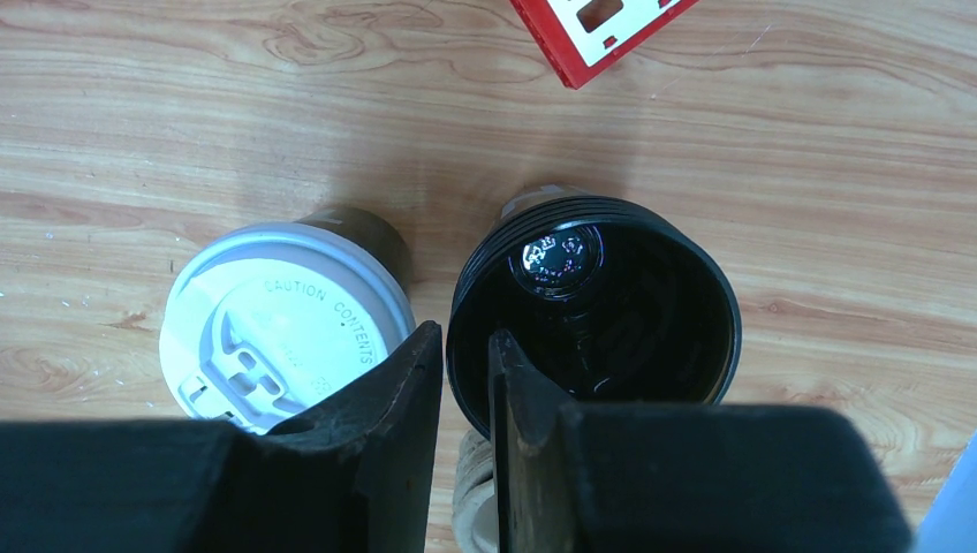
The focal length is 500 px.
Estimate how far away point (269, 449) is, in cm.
4.3
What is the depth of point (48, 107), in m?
0.238
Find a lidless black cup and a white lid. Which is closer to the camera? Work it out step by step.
Lidless black cup: pixel (605, 290), depth ≈ 22.0 cm
White lid: pixel (289, 316), depth ≈ 16.4 cm
Comparison: 16.4 < 22.0
Closer to the camera: white lid
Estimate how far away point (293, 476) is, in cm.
4.7
